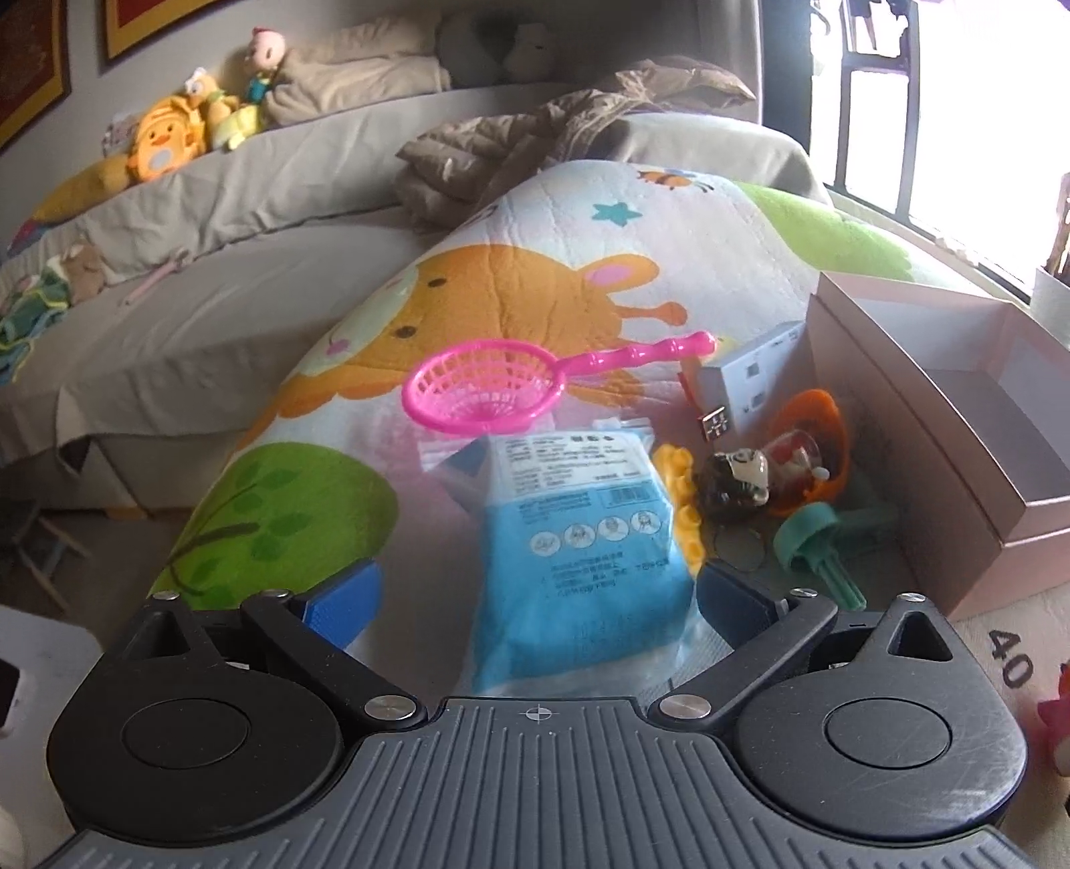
Q: What would you say the width of the blue packet at column 582, row 555 is, in cm? Round it.
A: 6cm.
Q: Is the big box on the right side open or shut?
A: The box is open at the top.
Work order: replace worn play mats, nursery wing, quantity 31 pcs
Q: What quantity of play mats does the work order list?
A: 31 pcs
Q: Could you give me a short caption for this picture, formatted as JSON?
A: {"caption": "A gripper reaches toward a jumble of items on a cheerful cartoon mat"}
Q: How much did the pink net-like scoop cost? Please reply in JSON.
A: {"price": null, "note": "The photo doesn't show what the scoop cost, so I can't tell."}
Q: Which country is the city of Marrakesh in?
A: Marrakesh is in Morocco.
